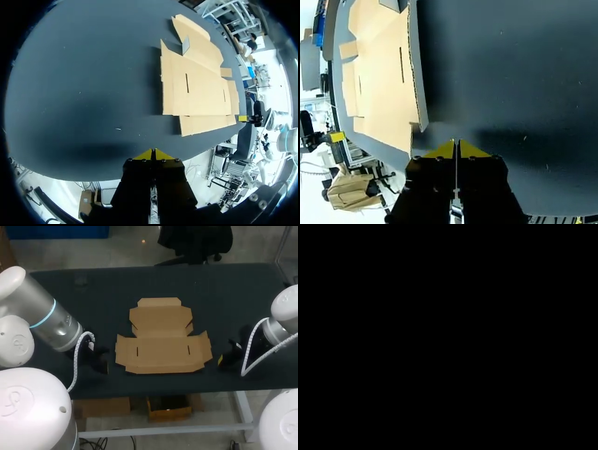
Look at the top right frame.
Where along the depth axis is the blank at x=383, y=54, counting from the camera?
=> Roughly 216mm.
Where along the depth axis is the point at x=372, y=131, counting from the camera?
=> Roughly 289mm.
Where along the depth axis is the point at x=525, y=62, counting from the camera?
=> Roughly 90mm.
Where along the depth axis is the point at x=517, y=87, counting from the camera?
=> Roughly 98mm.
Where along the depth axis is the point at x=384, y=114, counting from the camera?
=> Roughly 242mm.
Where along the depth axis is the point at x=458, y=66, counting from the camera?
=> Roughly 128mm.
